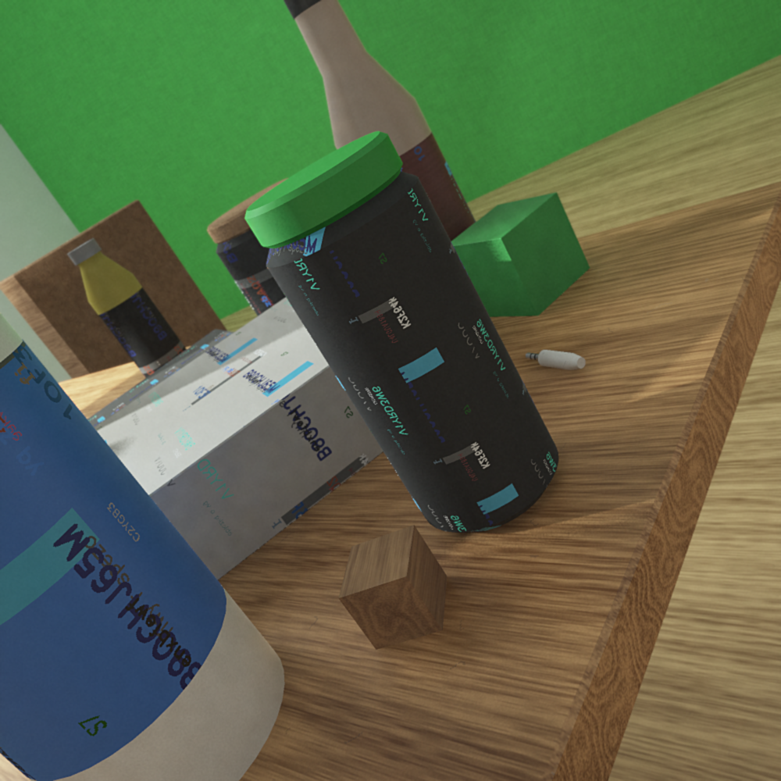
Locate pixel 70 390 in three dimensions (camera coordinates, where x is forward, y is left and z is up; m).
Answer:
(1.036, 0.448, 0.001)

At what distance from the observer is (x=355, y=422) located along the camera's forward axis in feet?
1.279

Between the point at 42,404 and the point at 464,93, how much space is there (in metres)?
3.731

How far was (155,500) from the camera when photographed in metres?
0.353

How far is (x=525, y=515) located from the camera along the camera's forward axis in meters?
0.294

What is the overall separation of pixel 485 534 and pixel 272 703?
0.335 feet

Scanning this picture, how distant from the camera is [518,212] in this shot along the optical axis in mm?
453

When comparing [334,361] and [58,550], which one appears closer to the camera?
[58,550]

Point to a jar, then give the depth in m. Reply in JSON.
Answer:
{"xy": [407, 334], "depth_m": 0.255}

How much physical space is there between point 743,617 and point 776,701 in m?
0.139

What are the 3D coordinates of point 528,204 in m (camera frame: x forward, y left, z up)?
(0.458, -0.085, 0.115)

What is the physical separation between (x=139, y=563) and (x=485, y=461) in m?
0.126

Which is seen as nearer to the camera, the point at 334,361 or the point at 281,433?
the point at 334,361

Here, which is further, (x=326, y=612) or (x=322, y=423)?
(x=322, y=423)

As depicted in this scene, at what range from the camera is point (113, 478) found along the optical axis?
0.241 meters

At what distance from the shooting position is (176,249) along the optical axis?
173.60 inches

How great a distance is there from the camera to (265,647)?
0.283 m

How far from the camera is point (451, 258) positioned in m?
0.264

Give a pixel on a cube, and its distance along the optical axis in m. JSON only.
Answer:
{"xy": [394, 588], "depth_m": 0.256}
